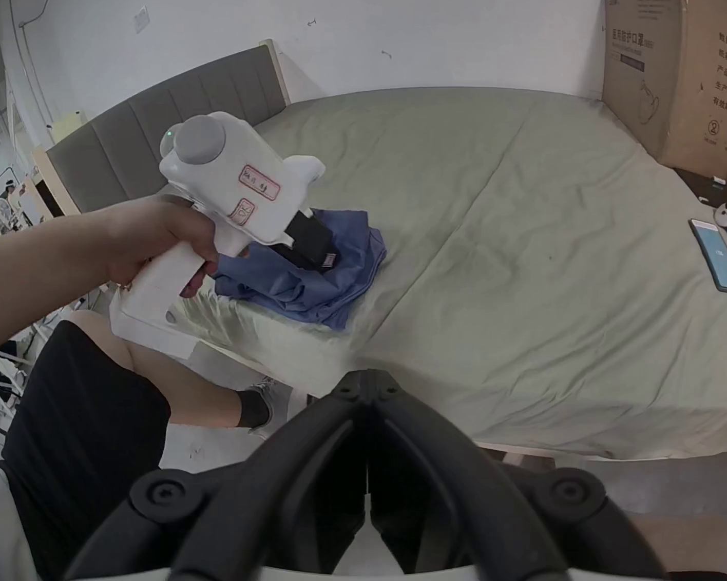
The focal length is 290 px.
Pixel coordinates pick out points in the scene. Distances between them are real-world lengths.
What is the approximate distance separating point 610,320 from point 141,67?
2.893 meters

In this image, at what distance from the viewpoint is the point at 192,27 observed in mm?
1054

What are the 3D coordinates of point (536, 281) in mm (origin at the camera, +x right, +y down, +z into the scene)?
(205, -5, 309)

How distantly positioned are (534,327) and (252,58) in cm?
150.3

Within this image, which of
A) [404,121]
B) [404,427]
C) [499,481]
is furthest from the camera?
[404,121]

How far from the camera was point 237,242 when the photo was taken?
0.237 metres

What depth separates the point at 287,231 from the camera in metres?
0.255

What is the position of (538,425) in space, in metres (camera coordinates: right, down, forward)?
(0.183, 0.150, 0.255)

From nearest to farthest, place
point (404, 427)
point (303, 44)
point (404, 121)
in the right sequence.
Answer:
point (404, 427)
point (404, 121)
point (303, 44)

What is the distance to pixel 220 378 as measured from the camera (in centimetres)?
84.9

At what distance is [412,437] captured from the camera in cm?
7.2

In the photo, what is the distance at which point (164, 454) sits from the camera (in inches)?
27.38

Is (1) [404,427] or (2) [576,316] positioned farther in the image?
(2) [576,316]

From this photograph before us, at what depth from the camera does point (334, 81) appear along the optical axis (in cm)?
116.4

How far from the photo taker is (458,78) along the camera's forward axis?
957 millimetres

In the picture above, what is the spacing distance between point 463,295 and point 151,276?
1.011ft

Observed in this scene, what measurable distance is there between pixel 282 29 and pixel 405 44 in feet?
2.114

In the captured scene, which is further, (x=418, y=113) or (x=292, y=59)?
(x=292, y=59)

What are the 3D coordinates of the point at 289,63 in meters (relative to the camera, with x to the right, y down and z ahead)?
(-0.388, -1.141, 1.147)

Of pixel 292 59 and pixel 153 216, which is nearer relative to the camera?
pixel 153 216

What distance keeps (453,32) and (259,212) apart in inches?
47.48

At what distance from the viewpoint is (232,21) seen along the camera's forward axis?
0.998m

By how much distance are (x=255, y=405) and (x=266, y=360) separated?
10.14 inches
